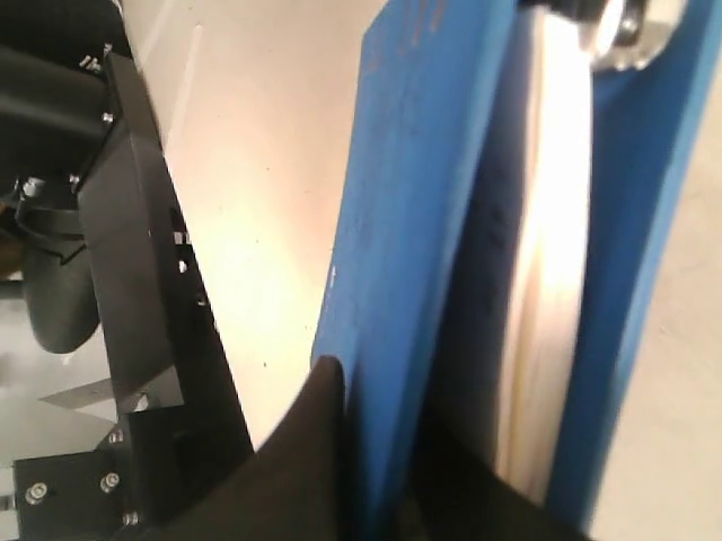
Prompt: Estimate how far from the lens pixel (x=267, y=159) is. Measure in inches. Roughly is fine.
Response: It's 14 in away.

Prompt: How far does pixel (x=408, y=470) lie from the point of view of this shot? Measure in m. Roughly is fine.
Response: Maybe 0.08 m.

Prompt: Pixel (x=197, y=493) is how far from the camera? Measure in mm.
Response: Estimated at 368 mm.

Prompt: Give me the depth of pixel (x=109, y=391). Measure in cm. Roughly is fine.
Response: 65 cm or so.

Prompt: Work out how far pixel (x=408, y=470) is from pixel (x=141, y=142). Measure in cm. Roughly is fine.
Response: They're about 44 cm apart.

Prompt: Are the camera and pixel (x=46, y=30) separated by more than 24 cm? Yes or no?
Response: Yes

